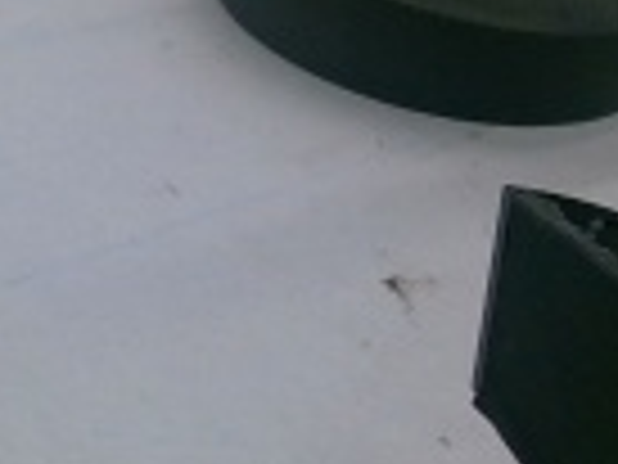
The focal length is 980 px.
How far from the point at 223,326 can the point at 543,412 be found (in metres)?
0.112

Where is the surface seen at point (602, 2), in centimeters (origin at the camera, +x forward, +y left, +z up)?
(34.6, -9.1, 7.4)

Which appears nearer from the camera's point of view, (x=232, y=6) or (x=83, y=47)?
(x=83, y=47)

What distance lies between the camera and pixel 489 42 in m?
0.283

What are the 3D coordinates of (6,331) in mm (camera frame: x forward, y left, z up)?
(194, 62, -21)

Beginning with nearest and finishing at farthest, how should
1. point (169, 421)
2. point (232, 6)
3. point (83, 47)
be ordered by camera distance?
1. point (169, 421)
2. point (83, 47)
3. point (232, 6)

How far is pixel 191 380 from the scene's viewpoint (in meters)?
0.197

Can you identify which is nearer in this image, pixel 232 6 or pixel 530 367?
pixel 530 367

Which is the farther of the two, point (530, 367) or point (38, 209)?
point (38, 209)

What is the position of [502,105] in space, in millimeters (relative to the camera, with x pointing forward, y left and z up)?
(296, -52, 36)

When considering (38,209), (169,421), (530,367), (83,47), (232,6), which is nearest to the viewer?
(530,367)

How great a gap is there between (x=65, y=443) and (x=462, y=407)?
8.2cm

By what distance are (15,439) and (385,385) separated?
77 millimetres

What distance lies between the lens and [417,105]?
296 millimetres

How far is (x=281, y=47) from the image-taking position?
11.98 inches

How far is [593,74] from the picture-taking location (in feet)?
0.983

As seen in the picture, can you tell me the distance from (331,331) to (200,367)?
0.032 meters

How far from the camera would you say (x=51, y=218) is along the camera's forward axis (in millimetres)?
224

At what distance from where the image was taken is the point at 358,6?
0.284 metres

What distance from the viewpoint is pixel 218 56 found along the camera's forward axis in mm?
299

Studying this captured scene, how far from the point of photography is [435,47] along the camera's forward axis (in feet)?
0.933

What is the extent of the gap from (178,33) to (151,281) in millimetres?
116

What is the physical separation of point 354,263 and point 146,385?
0.065 metres
